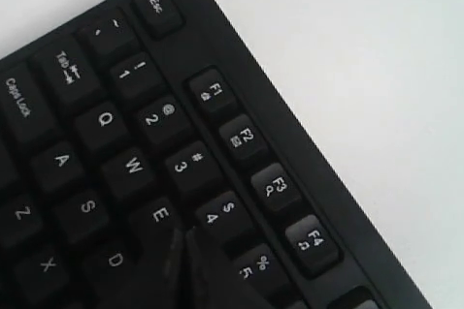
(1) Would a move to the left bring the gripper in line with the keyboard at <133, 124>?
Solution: yes
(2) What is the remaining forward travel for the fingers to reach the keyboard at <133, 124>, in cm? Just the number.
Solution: 5.1
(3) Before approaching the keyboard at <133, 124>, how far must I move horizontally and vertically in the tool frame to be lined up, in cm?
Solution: left 1.5, up 2.8
